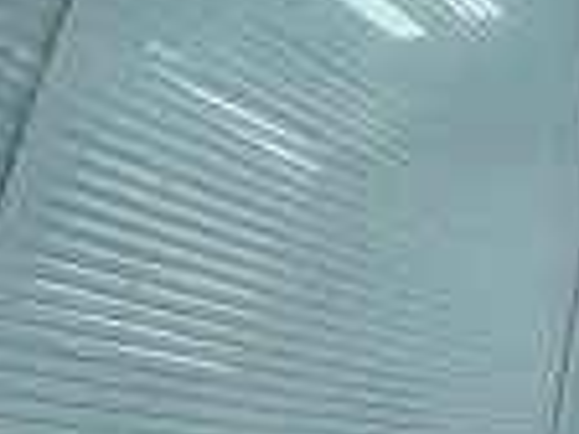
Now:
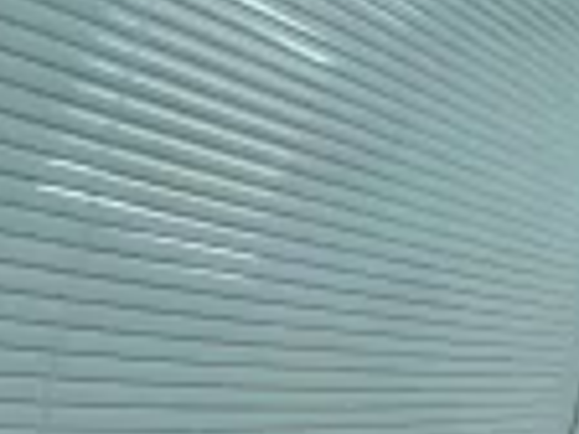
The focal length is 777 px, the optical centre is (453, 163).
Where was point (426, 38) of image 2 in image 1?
[396, 178]
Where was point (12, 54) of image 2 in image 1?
[72, 204]
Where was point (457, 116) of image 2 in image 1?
[423, 242]
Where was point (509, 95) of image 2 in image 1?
[468, 222]
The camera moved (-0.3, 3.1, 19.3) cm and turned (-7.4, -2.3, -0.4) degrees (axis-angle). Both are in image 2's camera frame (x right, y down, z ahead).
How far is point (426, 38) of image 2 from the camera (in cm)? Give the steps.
Match in image 1: (396, 178)
Lens distortion: small
Corrected for the turn = (396, 178) rotated by (7.4, 2.3, 0.4) degrees = (427, 77)
Parallax in y = 77 - 38 = 39 px
Pixels from centre = 77 - 163 = -86 px
Depth = (focal length * move down - pixels from centre * move ahead) / parallax = (777 * 3.1 - (-86) * 19.3) / 39 = (2408.7 - (-1659.8)) / 39 = 4068.5 / 39 = 104.3 cm
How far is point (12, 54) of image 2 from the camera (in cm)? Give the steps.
Match in image 1: (72, 204)
Lens distortion: too large to triangulate
Depth ~ 60.1 cm
